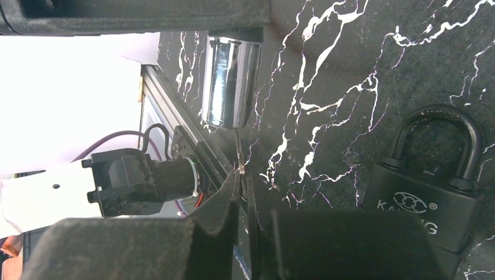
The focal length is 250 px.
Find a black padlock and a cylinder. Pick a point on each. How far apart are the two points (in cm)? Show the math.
Black padlock: at (444, 202), depth ≈ 12.8 cm
Cylinder: at (232, 45), depth ≈ 10.0 cm
Gap in the image plane ≈ 12.7 cm
Depth gap = 12.8 - 10.0 = 2.8 cm
Total distance = sqrt(gap in the image plane^2 + depth gap^2) = sqrt(12.7^2 + 2.8^2) = 13.0 cm
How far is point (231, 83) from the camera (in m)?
0.11
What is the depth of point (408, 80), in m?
0.16
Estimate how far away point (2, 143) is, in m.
0.51
